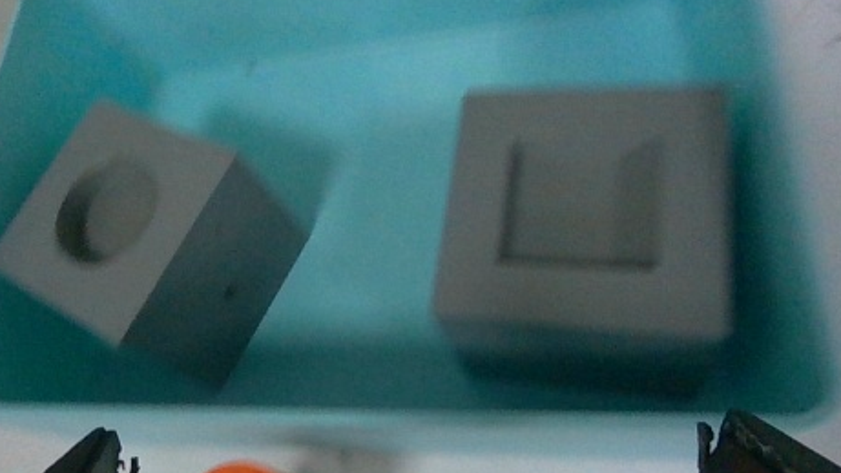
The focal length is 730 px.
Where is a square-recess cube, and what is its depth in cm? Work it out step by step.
Location: (586, 252)
Endpoints: (442, 241), (730, 241)
Apparent span = 730 - 442 = 288 px
Real span ≈ 8.9 cm
Distance = focal length · real span / apparent span = 730 · 8.9 / 288 = 22.6 cm
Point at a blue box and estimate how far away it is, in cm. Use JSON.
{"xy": [314, 24], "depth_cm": 39.1}
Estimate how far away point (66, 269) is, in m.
0.300
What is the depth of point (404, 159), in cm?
36.7
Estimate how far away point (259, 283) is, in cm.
34.0
